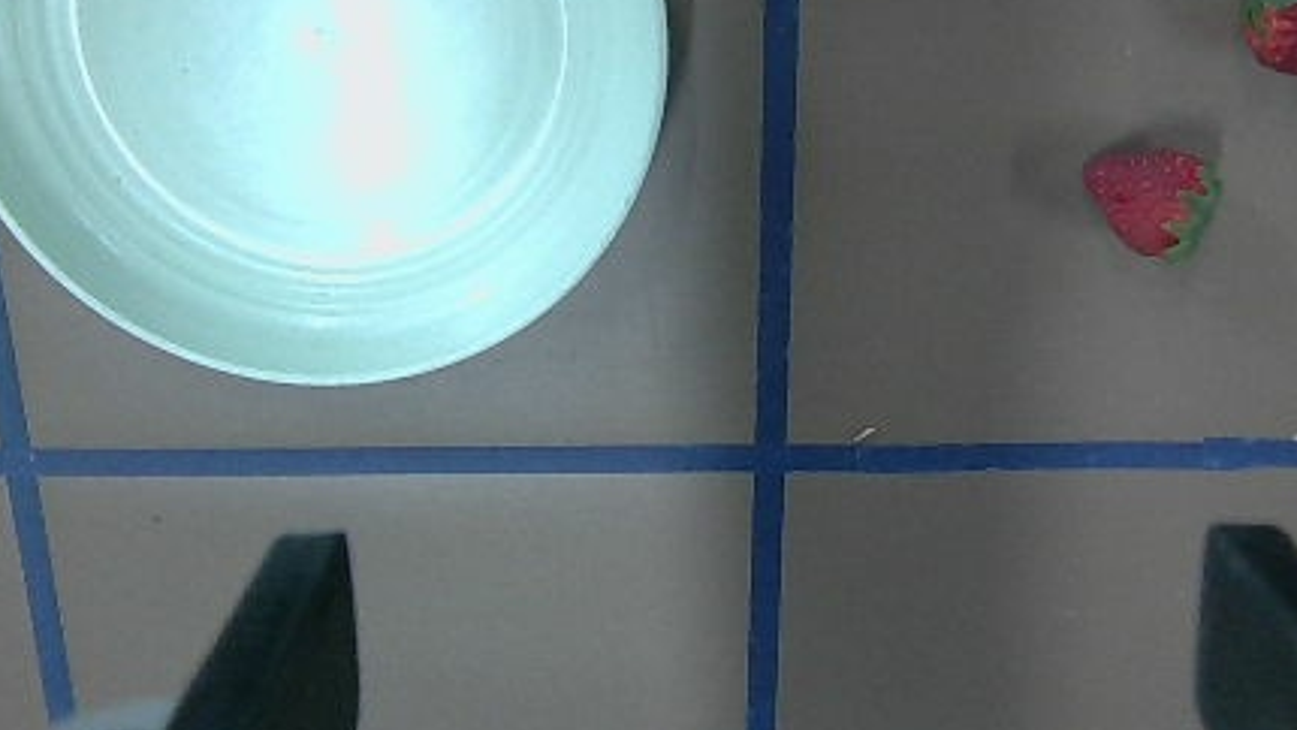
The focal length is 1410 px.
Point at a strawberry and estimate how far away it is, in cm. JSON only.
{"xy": [1153, 197], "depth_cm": 39.2}
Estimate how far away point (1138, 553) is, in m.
0.461
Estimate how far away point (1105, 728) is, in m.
0.485
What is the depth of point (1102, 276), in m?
0.428
